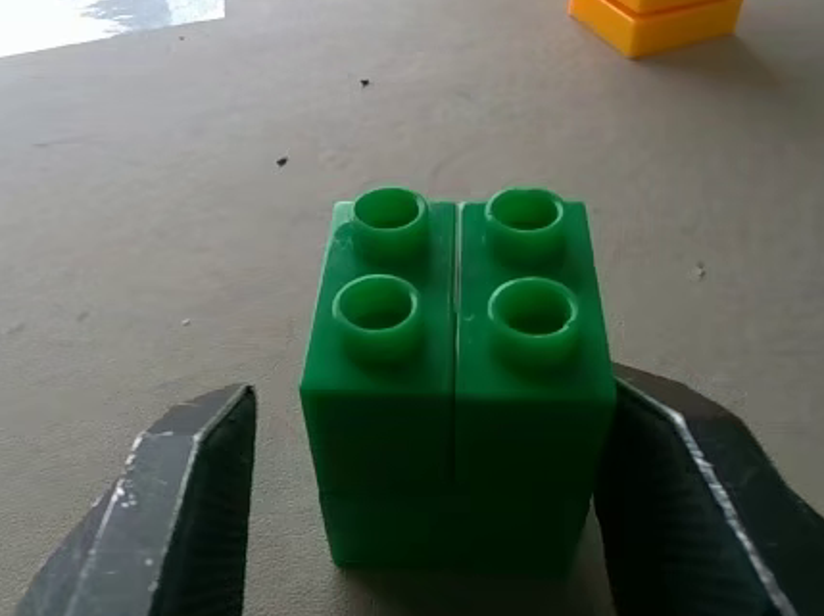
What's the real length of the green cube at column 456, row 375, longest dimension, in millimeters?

48 mm

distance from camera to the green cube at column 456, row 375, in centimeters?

8.1 cm

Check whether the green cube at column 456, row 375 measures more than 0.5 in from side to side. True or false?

true

